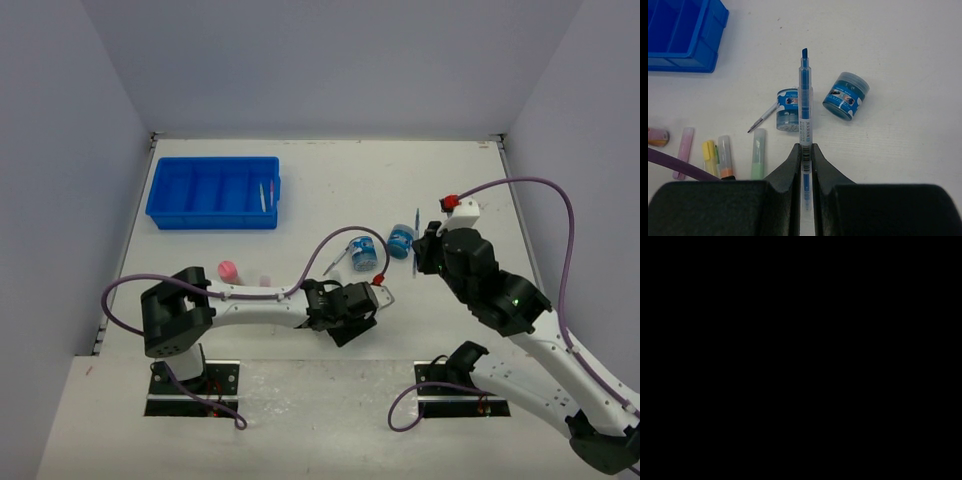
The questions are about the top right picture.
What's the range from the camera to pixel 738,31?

The depth is 50.2 cm.

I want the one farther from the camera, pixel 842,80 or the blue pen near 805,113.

Pixel 842,80.

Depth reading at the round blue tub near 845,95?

Maybe 33.9 cm.

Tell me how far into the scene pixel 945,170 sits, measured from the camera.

Roughly 33.7 cm.

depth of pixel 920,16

It's roughly 41.6 cm from the lens.

